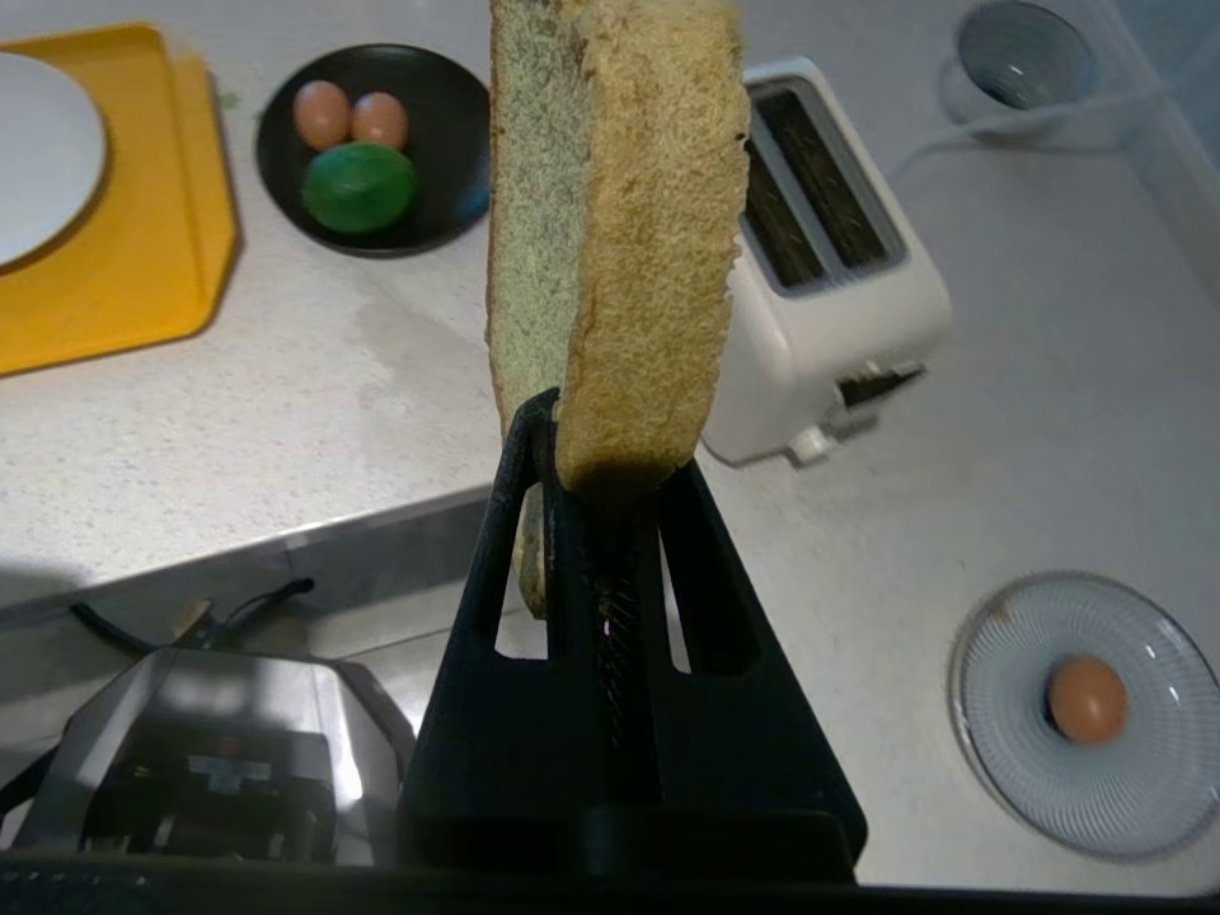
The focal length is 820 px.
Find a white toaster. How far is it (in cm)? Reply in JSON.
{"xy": [839, 328], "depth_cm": 46.9}
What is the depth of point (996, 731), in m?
0.558
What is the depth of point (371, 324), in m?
0.635
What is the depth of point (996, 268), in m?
0.687
